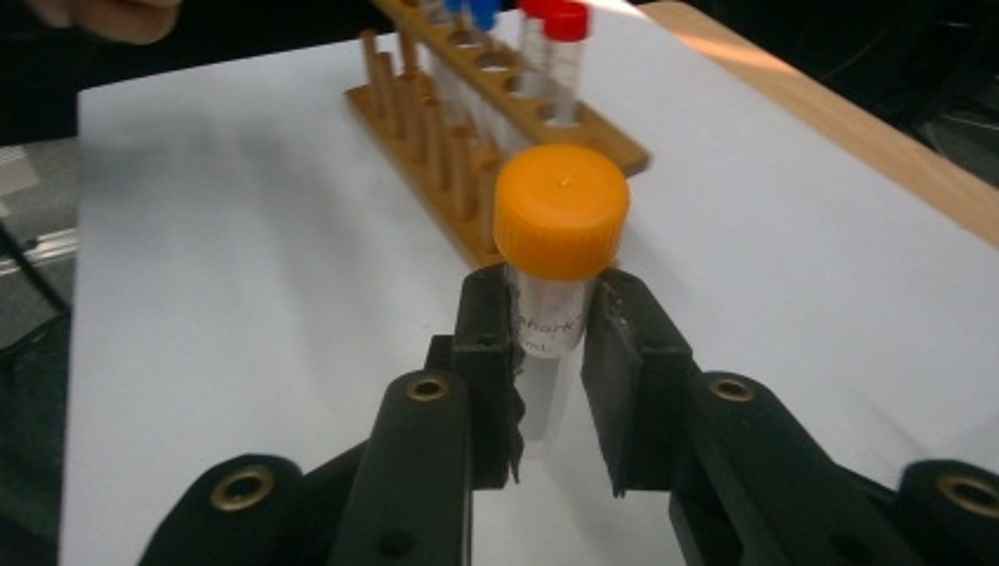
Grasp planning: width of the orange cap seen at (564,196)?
0.6in

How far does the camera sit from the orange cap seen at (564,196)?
2.4in

